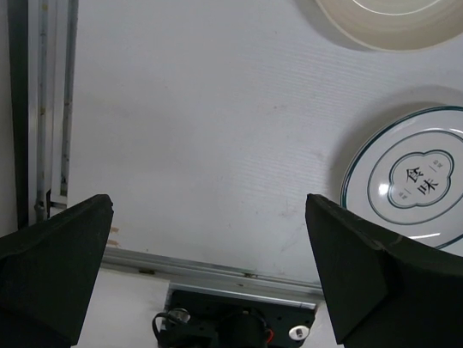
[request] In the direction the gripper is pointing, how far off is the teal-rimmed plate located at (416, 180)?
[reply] 13.5 cm.
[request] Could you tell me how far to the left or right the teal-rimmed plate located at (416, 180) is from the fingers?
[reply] Right 22.4 cm.
